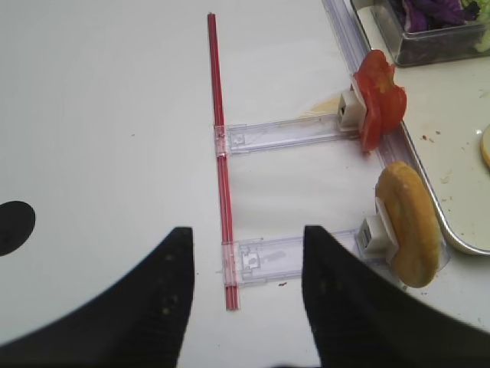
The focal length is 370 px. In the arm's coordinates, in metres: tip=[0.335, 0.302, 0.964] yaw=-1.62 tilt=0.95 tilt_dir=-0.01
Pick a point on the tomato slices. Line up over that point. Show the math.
Tomato slices: pixel (380, 105)
Spot straight below the gripper: (260, 348)
Gap right in the picture ≈ 0.121 m
Gap up in the picture ≈ 0.202 m
Picture right, in the arm's axes = (cos(yaw), sin(yaw)) = (cos(-1.62), sin(-1.62)) = (-0.049, -0.999)
Picture up, in the arm's axes = (-sin(yaw), cos(yaw)) = (0.999, -0.049)
Move = gap right · picture right + gap up · picture up = 0.121 · (-0.049, -0.999) + 0.202 · (0.999, -0.049) = (0.196, -0.131) m
New position = tip + move = (0.335, 0.302) + (0.196, -0.131) = (0.531, 0.171) m
Length of the move = √(0.196² + (-0.131)²) = 0.236 m
Lined up before the move (within 0.02 m)? 0.236 ≥ 0.02, so no
